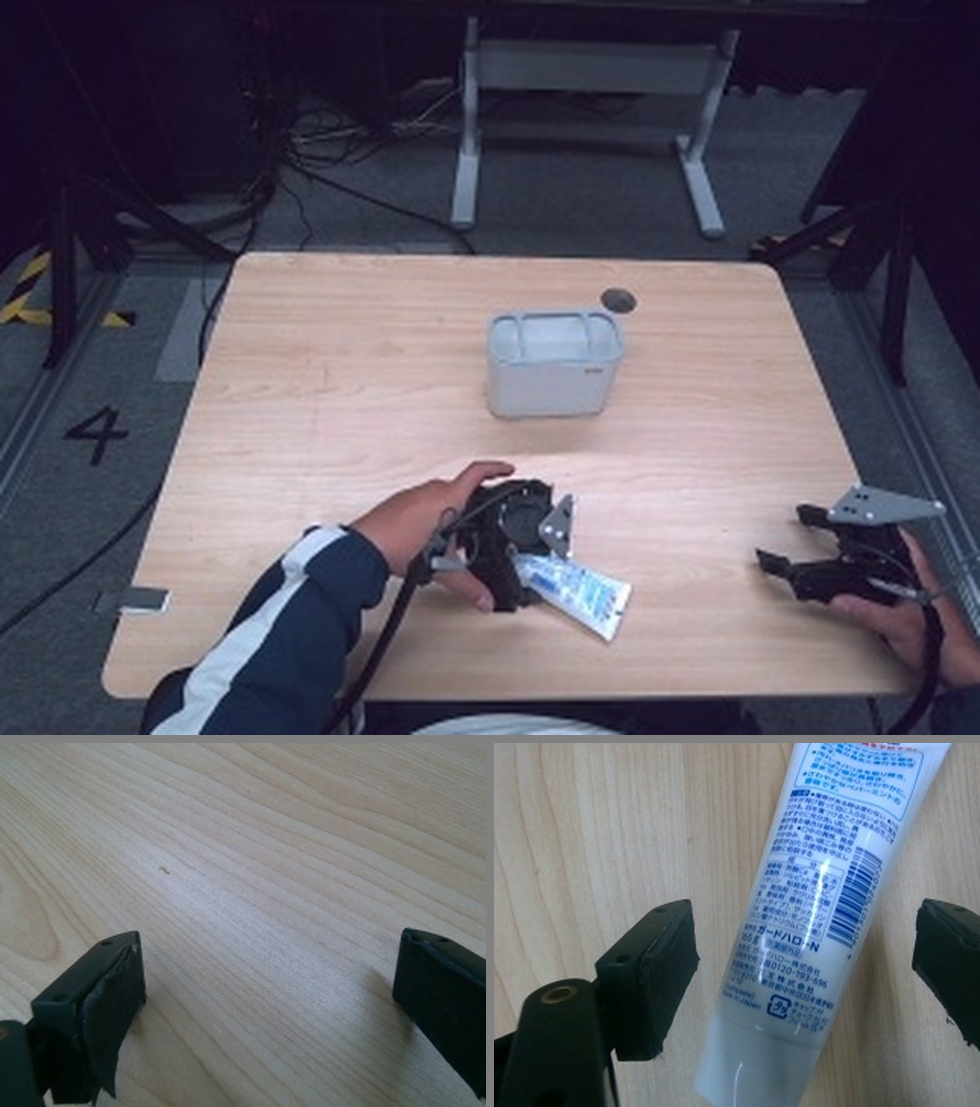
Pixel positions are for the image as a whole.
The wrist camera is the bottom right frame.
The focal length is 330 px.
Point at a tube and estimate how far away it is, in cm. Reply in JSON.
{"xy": [818, 918], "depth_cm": 10.8}
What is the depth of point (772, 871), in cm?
11.5
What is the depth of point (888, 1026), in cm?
13.0
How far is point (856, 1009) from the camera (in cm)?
13.1
